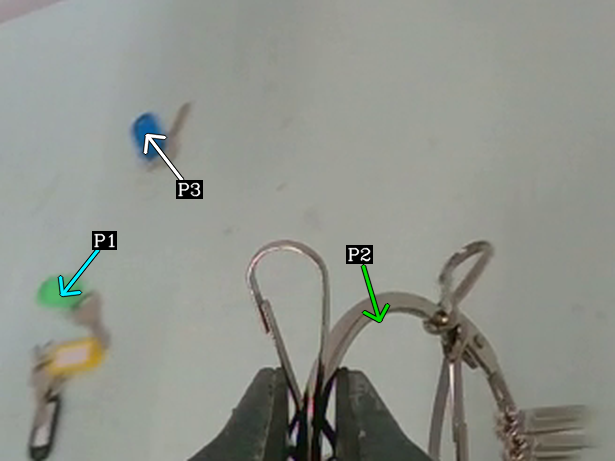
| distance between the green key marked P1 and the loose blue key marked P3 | 0.13 m. |
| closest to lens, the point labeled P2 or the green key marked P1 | The point labeled P2. |
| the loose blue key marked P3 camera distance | 0.61 m. |
